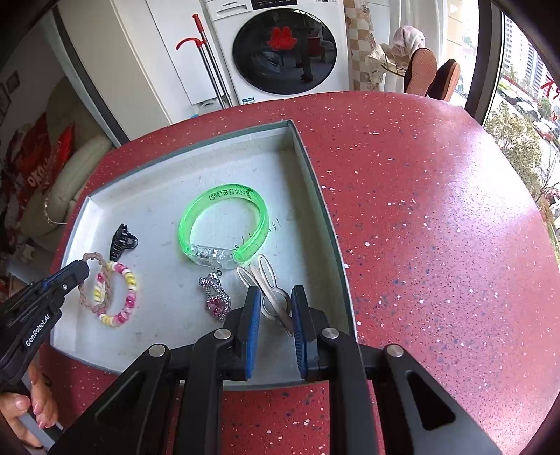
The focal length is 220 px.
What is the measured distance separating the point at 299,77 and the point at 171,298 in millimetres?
1129

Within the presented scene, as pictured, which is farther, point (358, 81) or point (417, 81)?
point (358, 81)

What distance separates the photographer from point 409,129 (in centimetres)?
20.8

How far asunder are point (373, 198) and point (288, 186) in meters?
0.076

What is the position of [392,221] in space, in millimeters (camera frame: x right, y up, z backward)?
(96, 15, -156)

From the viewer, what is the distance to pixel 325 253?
13.8 centimetres

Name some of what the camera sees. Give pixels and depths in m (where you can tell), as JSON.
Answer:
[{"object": "translucent green bangle", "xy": [224, 228]}, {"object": "white rabbit-eared metal clip", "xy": [265, 280], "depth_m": 0.142}, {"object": "pink heart pendant", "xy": [217, 302], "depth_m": 0.137}, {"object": "red speckled tabletop", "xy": [437, 209], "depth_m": 0.152}]

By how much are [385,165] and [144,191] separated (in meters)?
0.276

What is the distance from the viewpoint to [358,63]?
786 mm

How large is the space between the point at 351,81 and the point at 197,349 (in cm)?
132.9

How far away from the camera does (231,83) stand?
2.897 feet

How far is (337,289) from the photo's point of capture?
0.116m

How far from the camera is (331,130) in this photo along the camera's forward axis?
0.225 meters

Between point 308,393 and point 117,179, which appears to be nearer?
point 308,393

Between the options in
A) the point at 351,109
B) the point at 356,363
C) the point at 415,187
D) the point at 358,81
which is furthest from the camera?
the point at 358,81

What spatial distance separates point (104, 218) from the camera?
0.229 m

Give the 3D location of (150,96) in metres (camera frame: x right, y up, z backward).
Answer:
(-0.518, 0.598, -0.645)

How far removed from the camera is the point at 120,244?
0.180 metres
